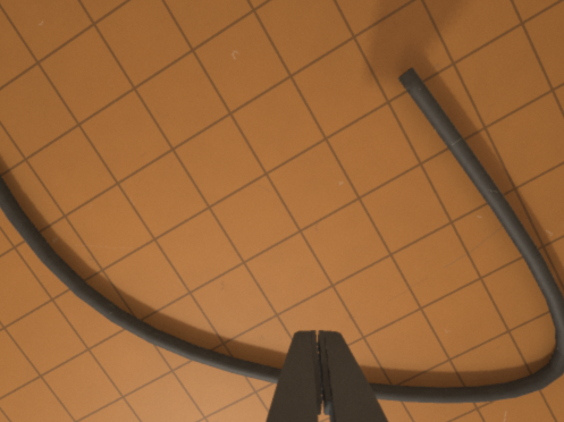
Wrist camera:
range to the spot at pixel column 254, row 118	152mm.
range to the spot at pixel column 250, row 135	154mm.
range to the spot at pixel column 325, row 60	147mm.
range to the spot at pixel column 119, row 322	164mm.
range to the spot at pixel column 452, row 115	149mm.
range to the spot at pixel column 411, row 399	166mm.
